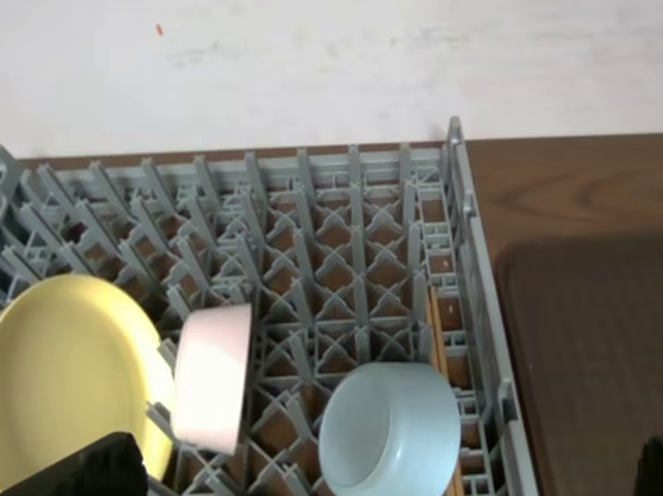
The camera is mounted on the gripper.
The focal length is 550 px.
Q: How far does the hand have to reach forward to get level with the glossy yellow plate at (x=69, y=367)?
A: 10.2 inches
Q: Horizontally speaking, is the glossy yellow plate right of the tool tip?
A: No
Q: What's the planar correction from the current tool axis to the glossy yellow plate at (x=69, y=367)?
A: Left: 9.1 inches and down: 6.6 inches
